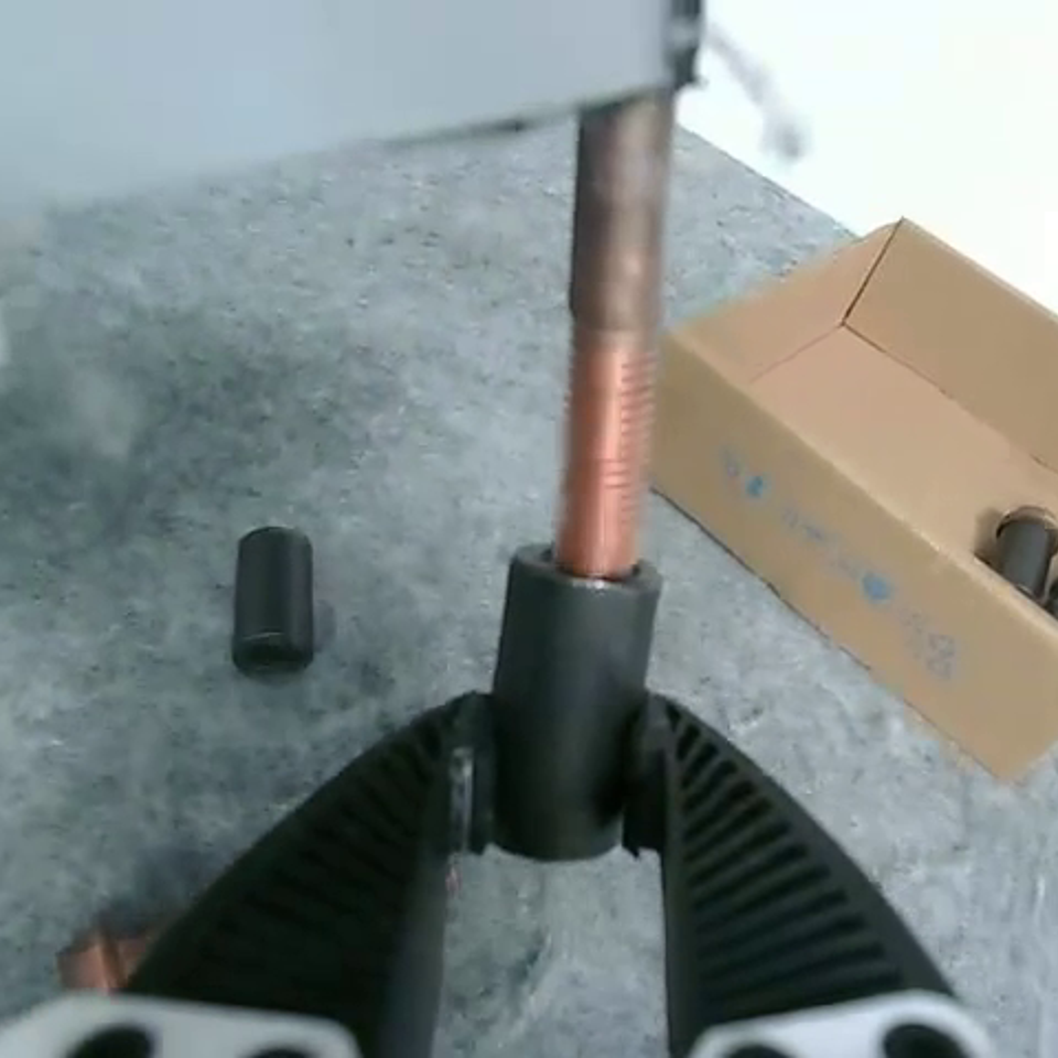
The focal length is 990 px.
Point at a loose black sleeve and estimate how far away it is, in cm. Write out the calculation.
Pixel: (274, 598)
Endpoints: (274, 527), (274, 671)
Apparent size = 671 - 527 = 144 px
Real size ≈ 3.7 cm
Depth = focal length * real size / apparent size = 990 * 3.7 / 144 = 25.4 cm
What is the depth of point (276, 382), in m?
0.302
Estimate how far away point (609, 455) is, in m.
0.114
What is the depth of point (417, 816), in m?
0.100
